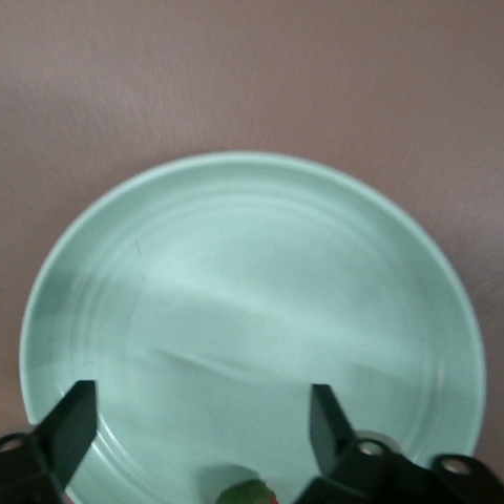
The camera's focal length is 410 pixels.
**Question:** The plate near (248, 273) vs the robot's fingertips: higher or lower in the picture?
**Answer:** Higher

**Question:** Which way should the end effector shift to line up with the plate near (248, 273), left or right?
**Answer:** Right

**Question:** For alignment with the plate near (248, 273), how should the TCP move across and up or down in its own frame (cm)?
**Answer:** Right by 1.9 centimetres / up by 5.2 centimetres

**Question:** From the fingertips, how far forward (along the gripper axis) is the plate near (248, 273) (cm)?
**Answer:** 3.0 centimetres

